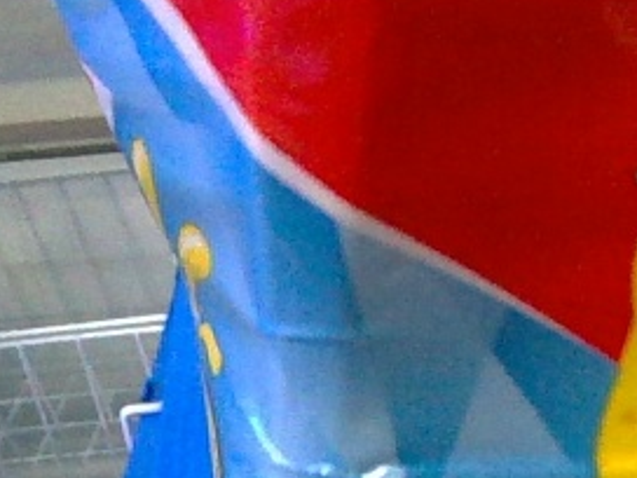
Input: Find out if pixel (403, 78) is farther than 5 in from the camera
Options: Yes | No
Output: No
Input: Find out if pixel (312, 472) is farther than 5 in from the camera
Options: Yes | No
Output: No
Input: Find out if pixel (581, 467) is farther than 5 in from the camera
Options: No | Yes
Output: No
Input: Find out if pixel (408, 64) is farther than 3 in from the camera
Options: Yes | No
Output: No
